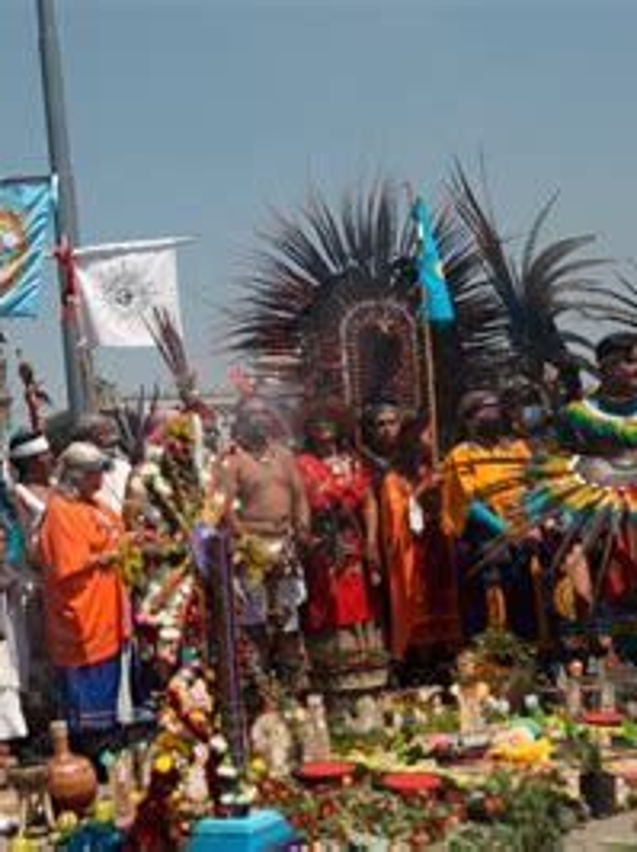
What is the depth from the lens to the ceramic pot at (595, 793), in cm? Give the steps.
Edge pixels: (597, 770), (597, 818)
Physical size across the view ≈ 18.6 cm
Apparent size = 818 − 770 = 48 px
Focal length ≈ 1600 px
Distance = focal length × physical size ÷ apparent size = 1600 × 18.6 ÷ 48 = 620.0 cm
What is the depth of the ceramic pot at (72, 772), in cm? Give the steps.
Edge pixels: (64, 720), (59, 812)
Physical size across the view ≈ 35.9 cm
Apparent size = √((64 − 59)² + (812 − 720)²) = 92 px
Distance = focal length × physical size ÷ apparent size = 1600 × 35.9 ÷ 92 = 624.3 cm
